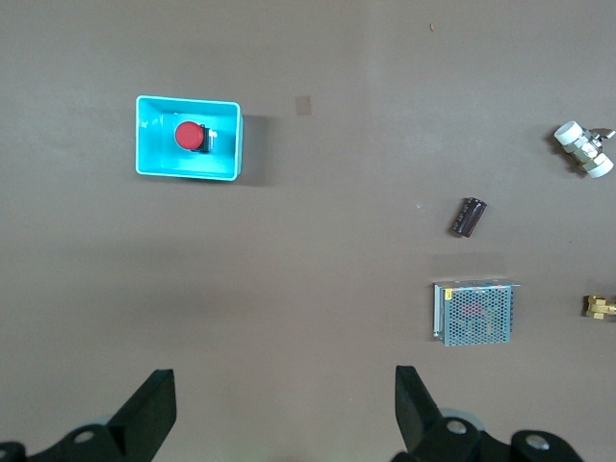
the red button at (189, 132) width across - 1.5 inches.
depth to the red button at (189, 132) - 20.1 inches.
